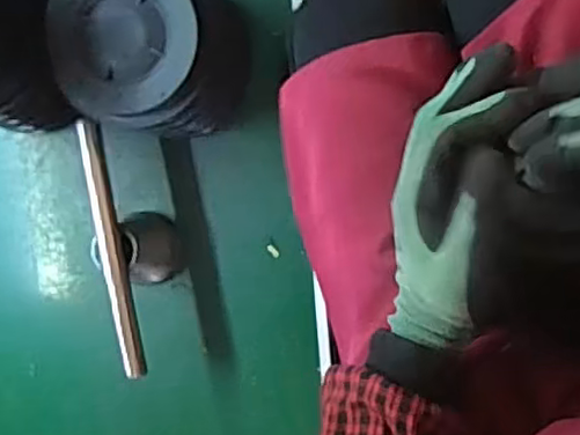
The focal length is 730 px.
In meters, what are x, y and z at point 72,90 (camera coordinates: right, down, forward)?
(-0.147, -0.087, 0.550)

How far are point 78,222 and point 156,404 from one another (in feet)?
0.566

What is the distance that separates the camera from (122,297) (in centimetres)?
59.3

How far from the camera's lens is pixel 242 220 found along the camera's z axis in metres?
0.633

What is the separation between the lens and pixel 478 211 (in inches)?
13.55

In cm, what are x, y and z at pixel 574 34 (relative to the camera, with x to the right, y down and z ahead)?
(18.5, -11.9, 45.8)

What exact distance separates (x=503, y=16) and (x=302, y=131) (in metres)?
0.166

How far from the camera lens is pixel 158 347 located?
0.661m

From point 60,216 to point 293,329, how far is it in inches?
8.79

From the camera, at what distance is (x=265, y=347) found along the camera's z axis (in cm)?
63.1

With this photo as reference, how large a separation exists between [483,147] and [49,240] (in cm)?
45.4

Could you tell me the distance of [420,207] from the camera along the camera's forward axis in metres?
0.386

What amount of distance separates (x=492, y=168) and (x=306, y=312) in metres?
0.314

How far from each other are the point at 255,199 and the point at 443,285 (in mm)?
278

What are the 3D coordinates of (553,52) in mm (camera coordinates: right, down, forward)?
(173, -107, 463)

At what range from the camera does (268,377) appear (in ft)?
2.066

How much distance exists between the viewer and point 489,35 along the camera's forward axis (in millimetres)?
472

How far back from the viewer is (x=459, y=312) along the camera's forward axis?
0.382 metres
